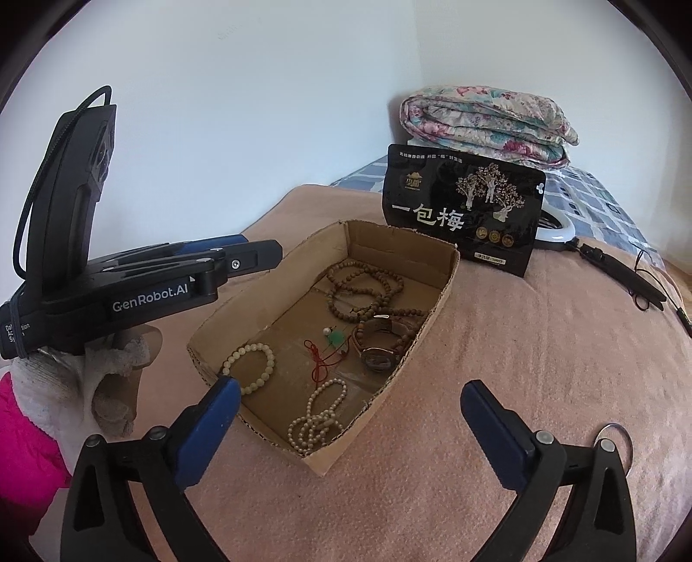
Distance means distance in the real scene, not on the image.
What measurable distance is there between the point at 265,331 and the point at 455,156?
338 millimetres

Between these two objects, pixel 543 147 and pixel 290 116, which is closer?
pixel 290 116

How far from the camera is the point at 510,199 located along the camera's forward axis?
28.9cm

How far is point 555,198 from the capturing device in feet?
1.85

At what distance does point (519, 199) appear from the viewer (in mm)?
280

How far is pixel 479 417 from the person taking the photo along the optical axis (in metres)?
0.09

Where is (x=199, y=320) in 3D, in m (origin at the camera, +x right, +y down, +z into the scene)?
(-0.207, 0.028, 0.331)

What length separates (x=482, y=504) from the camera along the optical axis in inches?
5.48

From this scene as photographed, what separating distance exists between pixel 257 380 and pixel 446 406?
17.7 cm

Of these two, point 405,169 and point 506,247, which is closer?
point 506,247

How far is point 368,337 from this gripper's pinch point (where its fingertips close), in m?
0.15

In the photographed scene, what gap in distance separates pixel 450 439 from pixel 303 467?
123mm

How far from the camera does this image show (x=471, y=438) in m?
0.18

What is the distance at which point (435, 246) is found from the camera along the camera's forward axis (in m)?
0.29

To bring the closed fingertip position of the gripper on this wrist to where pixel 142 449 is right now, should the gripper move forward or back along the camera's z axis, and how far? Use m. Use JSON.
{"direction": "back", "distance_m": 0.077}

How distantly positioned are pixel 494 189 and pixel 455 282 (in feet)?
0.46

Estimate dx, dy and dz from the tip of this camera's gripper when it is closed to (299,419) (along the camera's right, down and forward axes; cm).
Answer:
(-4.2, 6.6, 8.2)

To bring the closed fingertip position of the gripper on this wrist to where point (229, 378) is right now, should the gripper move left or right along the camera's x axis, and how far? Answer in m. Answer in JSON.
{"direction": "left", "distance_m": 0.050}

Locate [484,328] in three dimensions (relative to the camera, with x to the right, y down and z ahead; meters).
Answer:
(0.151, 0.031, 0.266)

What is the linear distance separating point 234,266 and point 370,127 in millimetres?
930

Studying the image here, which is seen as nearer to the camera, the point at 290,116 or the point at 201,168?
the point at 201,168

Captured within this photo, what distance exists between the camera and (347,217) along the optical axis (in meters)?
0.50

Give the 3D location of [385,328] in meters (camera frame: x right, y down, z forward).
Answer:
(0.040, 0.029, 0.278)

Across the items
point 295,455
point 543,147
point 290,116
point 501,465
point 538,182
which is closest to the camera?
point 501,465

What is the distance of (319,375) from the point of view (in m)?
0.25

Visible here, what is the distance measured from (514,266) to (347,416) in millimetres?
295

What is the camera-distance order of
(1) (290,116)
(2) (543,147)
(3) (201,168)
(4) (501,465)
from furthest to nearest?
(2) (543,147) > (1) (290,116) > (3) (201,168) > (4) (501,465)
